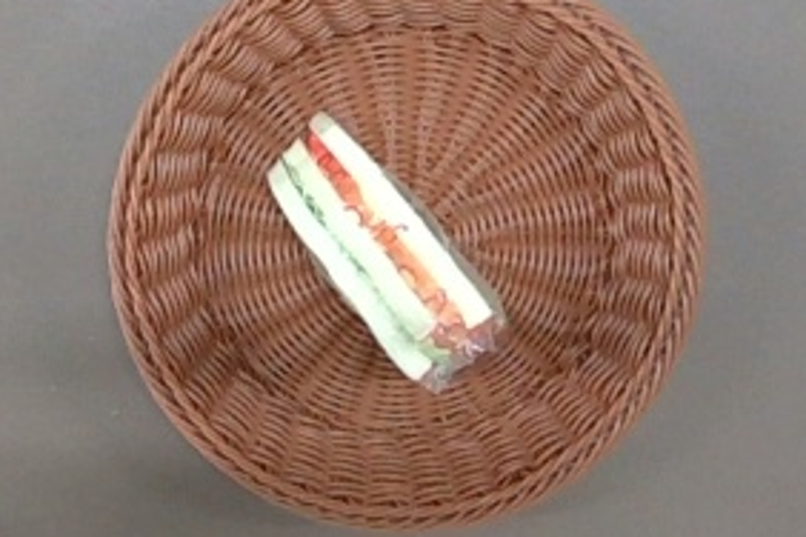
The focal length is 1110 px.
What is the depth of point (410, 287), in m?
0.498
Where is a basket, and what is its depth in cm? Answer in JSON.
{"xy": [475, 72], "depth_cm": 57.7}
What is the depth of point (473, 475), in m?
0.589
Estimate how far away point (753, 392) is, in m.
0.619
